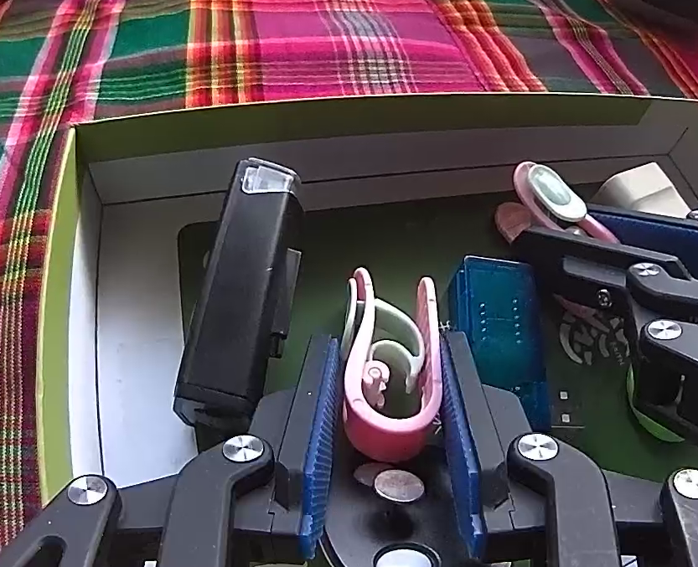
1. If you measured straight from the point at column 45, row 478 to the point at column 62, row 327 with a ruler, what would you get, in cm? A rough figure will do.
Around 4 cm
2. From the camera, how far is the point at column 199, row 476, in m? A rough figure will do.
Around 0.08 m
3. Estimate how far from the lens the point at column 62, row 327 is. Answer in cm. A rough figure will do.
Around 11 cm
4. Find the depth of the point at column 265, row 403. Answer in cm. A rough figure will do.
Around 10 cm
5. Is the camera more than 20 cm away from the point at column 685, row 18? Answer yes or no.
Yes
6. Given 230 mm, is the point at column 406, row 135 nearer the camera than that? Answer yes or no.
Yes
